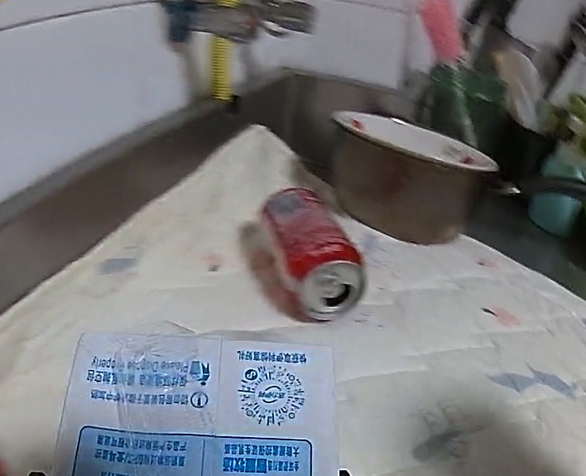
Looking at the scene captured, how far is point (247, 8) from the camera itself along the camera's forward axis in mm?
400

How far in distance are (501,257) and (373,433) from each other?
31.8 cm

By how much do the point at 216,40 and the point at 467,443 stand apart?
422 millimetres

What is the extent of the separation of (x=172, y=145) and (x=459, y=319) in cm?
28.5

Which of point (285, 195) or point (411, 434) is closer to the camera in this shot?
point (411, 434)

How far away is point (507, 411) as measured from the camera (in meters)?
0.34

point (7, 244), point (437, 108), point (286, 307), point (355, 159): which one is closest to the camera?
point (7, 244)

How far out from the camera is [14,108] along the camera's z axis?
0.902 feet

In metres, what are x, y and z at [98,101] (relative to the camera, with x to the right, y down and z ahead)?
(-0.138, -0.107, 0.352)

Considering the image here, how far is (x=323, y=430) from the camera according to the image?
0.11m

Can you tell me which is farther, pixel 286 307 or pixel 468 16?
pixel 468 16

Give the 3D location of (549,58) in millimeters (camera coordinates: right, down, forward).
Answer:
(433, -315, 738)

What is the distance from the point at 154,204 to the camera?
411mm

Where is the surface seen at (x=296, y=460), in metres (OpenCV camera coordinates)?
(0.002, 0.047, 0.101)

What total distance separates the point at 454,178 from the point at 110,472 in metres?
0.46

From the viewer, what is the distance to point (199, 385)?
0.11m

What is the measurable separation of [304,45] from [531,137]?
34.0 centimetres

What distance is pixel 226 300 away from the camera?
401 mm

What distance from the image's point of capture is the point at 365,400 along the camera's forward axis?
329 millimetres

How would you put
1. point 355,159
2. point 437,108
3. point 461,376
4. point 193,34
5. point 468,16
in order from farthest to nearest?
point 468,16 > point 437,108 > point 355,159 > point 193,34 > point 461,376

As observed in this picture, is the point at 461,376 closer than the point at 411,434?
No

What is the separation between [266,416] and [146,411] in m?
0.03

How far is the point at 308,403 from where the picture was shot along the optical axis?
112 millimetres
